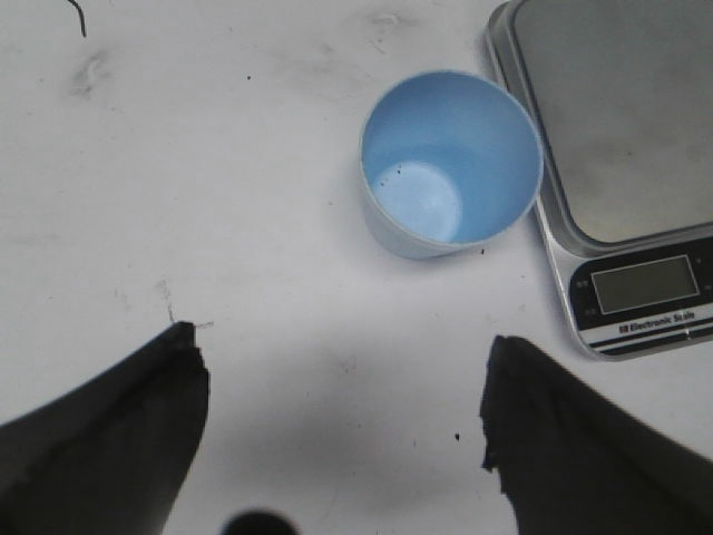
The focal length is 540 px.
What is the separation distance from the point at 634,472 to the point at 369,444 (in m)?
0.218

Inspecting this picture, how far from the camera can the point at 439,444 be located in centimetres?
27.7

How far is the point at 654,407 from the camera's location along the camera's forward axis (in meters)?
0.290

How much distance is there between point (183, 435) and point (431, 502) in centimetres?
20.4

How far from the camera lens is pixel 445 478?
27.3 cm

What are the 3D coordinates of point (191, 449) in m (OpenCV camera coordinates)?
(-0.032, 0.039, 0.105)

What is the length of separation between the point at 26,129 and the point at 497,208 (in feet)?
0.816

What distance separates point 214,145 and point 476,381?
18.9 centimetres

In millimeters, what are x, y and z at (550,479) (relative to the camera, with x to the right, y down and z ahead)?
(31, 38, 89)

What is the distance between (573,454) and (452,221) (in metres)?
0.228

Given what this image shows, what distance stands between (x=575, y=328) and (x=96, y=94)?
0.922 ft

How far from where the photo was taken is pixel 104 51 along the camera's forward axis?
306mm

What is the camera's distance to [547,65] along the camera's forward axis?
28.7 centimetres

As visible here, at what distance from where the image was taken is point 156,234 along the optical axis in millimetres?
286

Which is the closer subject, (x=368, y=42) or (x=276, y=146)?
(x=276, y=146)

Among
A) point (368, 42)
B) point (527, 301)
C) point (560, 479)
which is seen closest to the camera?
point (560, 479)

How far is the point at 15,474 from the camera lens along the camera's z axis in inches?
2.41

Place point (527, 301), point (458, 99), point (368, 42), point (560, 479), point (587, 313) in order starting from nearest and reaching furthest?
1. point (560, 479)
2. point (458, 99)
3. point (587, 313)
4. point (527, 301)
5. point (368, 42)

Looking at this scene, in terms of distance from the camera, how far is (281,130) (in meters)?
0.306

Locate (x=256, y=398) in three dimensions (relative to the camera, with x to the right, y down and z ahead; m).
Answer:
(-0.050, 0.078, 0.273)

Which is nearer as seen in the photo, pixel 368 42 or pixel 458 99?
pixel 458 99

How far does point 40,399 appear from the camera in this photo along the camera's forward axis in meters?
0.264

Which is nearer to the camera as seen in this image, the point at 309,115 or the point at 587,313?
the point at 587,313
